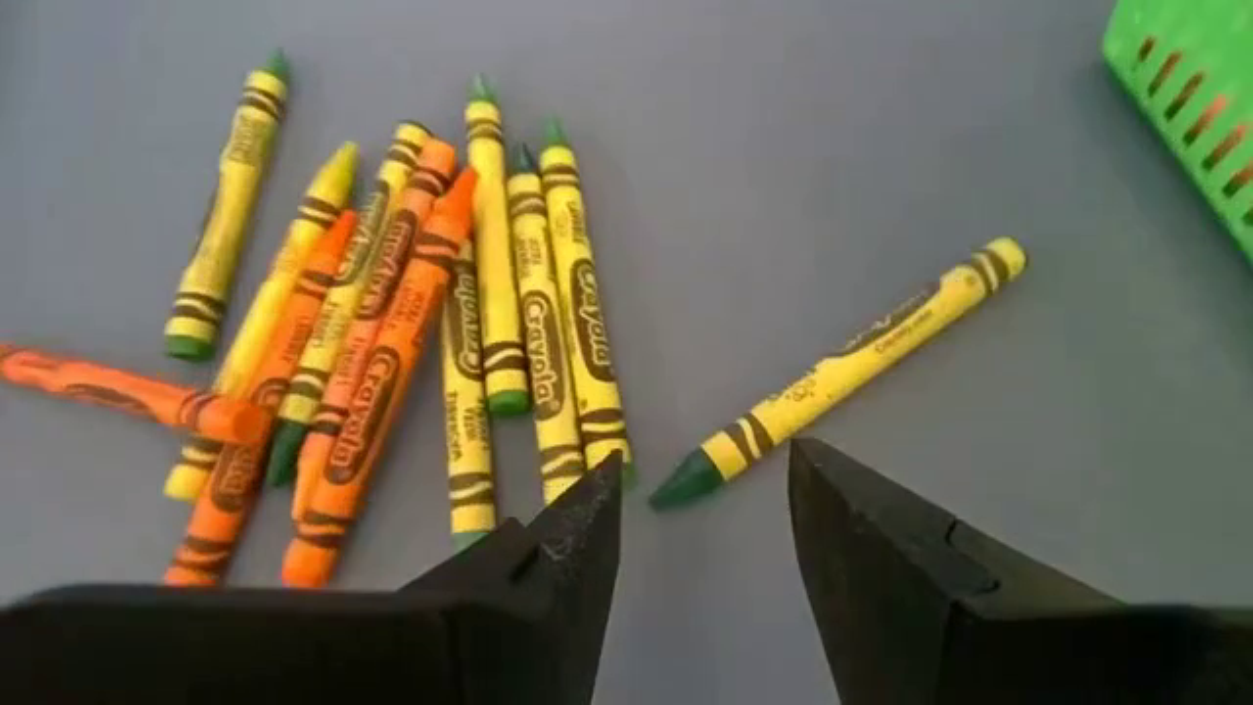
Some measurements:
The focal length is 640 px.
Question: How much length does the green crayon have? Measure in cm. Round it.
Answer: Roughly 9 cm

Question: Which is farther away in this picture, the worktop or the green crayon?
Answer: The worktop

